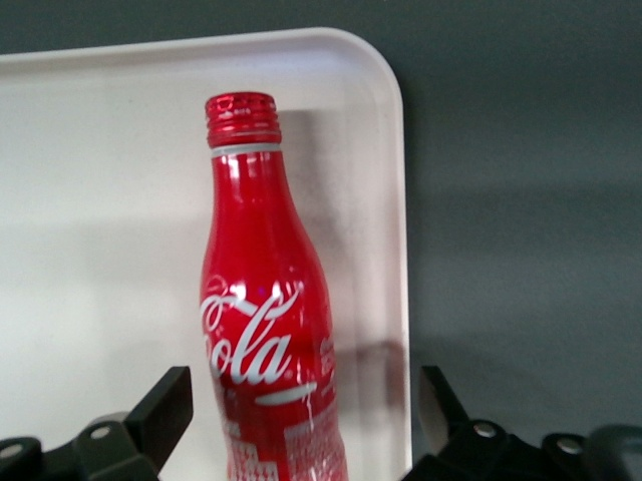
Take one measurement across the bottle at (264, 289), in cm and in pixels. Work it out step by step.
True size ≈ 4.8 cm
Opposite edges: (199, 296), (325, 283)
Apparent size = √((325 - 199)² + (296 - 283)²) = 127 px
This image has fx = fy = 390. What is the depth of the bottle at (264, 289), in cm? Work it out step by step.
Depth = focal length × true size / apparent size = 390 × 4.8 / 127 = 14.7 cm
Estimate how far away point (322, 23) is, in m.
0.174
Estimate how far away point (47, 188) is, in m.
0.191
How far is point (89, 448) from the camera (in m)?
0.090
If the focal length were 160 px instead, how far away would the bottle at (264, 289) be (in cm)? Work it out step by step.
Depth = focal length × true size / apparent size = 160 × 4.8 / 127 = 6.0 cm
